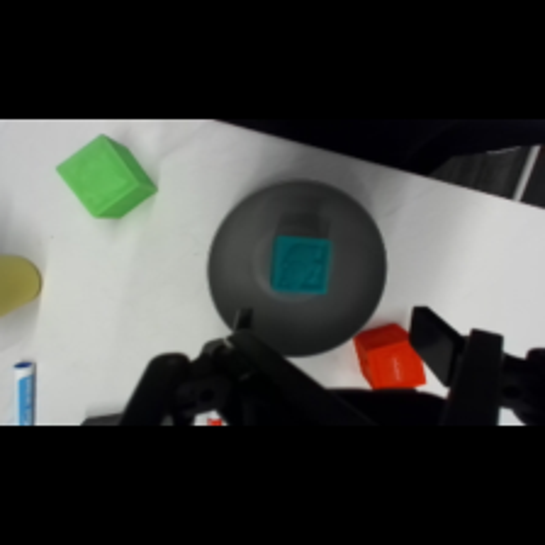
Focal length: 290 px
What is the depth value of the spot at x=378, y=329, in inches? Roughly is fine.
approx. 14 in
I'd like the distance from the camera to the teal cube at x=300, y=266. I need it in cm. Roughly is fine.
approx. 29 cm
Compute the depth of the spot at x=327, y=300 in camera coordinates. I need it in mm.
approx. 344 mm
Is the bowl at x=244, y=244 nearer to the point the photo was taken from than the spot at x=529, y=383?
no
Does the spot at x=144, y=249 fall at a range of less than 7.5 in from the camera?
no
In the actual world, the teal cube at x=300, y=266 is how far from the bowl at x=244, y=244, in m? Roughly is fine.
approx. 0.08 m
